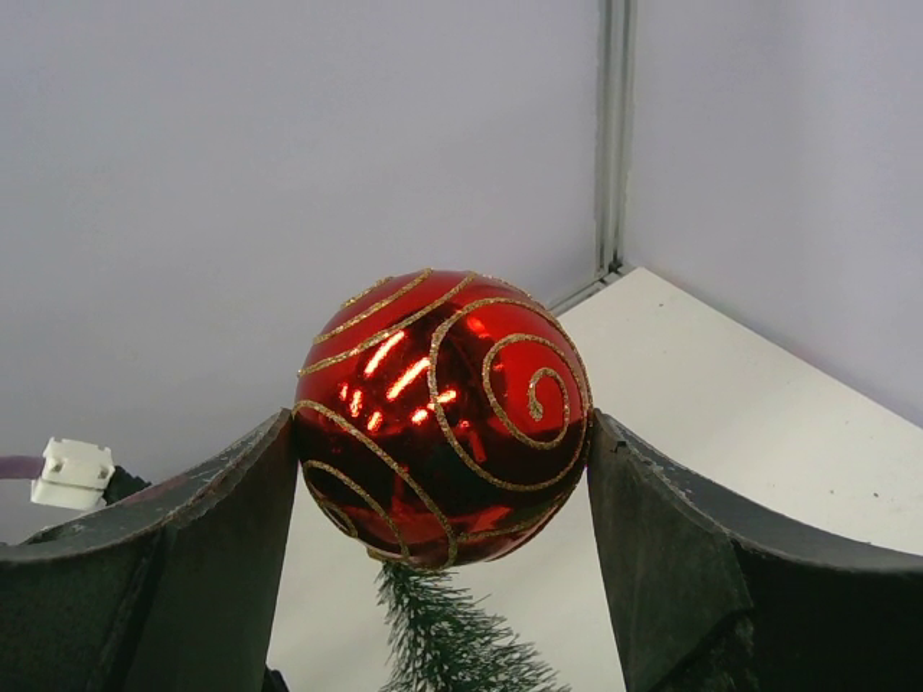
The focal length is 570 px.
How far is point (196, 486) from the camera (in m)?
0.093
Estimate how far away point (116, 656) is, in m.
0.064
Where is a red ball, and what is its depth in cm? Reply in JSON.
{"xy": [443, 404], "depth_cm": 11.6}
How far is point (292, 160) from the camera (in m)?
0.529
